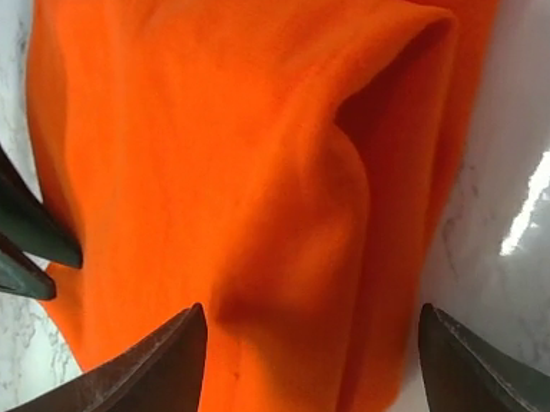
[INFO] depth gap the spot at [161, 142] vs the spot at [353, 218]: 54 mm
[INFO] the spot at [491, 119] or the spot at [169, 45] in front: The spot at [491, 119]
[INFO] nearer the camera, the spot at [343, 319] or the spot at [205, 198]: The spot at [343, 319]
[INFO] the spot at [198, 335] range from camera: 142 mm
[INFO] straight-line distance the spot at [491, 119] to the spot at [198, 335]: 90 mm
[INFO] straight-line distance the spot at [353, 218] to the spot at [161, 142]: 78 mm
